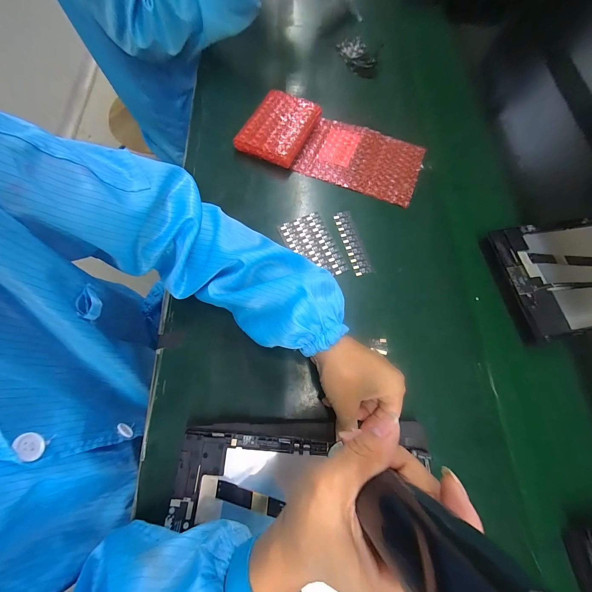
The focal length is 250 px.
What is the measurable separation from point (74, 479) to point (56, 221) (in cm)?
20.9

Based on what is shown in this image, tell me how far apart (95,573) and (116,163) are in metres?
0.37

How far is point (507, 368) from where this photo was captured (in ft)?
1.01

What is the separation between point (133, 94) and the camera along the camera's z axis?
0.56 metres

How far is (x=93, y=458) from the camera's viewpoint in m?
0.22

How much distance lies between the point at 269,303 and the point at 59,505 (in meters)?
0.24

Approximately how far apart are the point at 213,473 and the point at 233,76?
2.233 ft

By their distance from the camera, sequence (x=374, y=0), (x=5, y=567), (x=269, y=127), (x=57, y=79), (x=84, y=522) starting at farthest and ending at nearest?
(x=57, y=79), (x=374, y=0), (x=269, y=127), (x=84, y=522), (x=5, y=567)

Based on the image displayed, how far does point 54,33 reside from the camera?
545 mm

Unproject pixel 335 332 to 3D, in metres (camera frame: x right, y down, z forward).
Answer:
(0.035, 0.032, 0.225)

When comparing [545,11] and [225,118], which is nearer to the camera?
[225,118]

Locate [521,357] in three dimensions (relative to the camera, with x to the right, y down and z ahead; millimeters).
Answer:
(278, 76, 311)

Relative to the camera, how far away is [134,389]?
0.29 meters

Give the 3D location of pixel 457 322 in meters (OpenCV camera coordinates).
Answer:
(0.206, 0.033, 0.323)

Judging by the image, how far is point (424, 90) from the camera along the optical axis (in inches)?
34.34

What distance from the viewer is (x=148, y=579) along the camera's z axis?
17.0 cm

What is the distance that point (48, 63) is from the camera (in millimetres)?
612

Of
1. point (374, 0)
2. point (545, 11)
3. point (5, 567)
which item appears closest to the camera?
point (5, 567)

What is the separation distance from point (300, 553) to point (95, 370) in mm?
237

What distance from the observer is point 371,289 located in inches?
12.84

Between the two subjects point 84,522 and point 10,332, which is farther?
point 84,522

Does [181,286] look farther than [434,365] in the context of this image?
No

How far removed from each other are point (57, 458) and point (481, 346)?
17.23 inches
